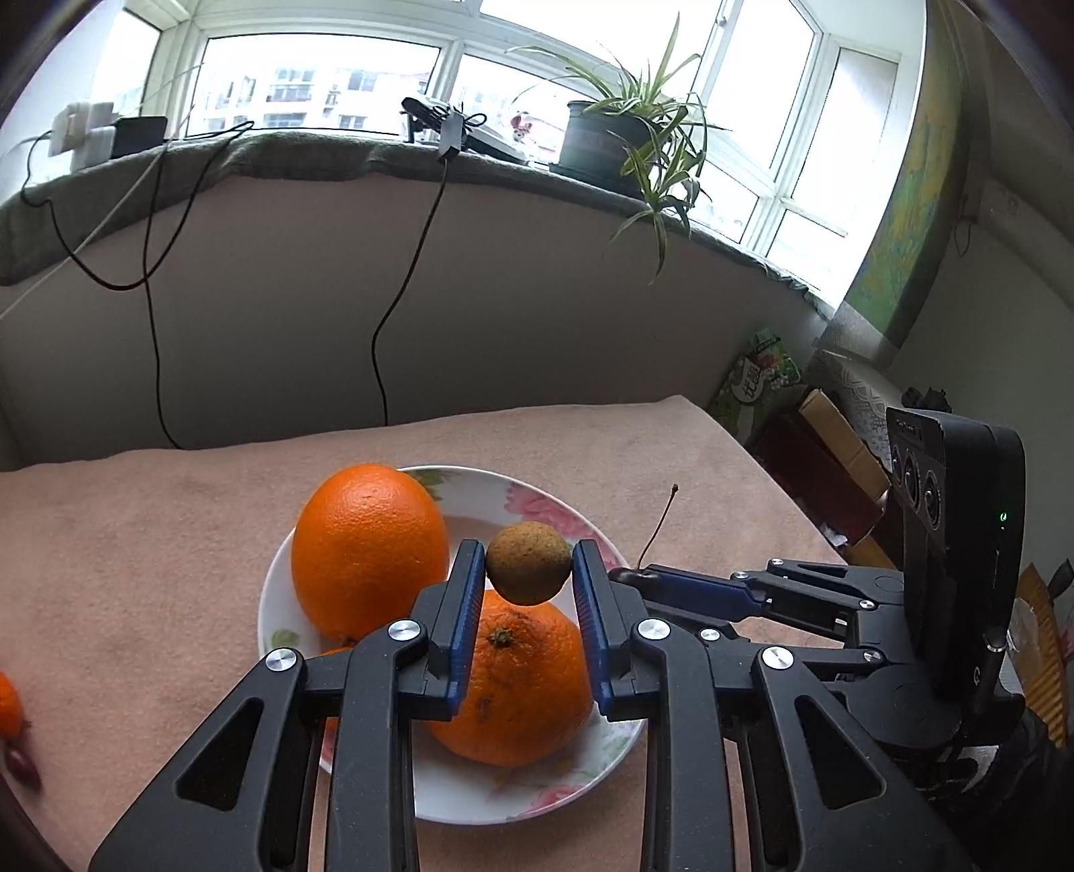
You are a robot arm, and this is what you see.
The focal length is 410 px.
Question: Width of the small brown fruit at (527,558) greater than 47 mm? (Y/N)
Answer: N.

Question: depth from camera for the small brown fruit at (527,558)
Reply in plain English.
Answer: From the lens, the small brown fruit at (527,558) is about 116 mm away.

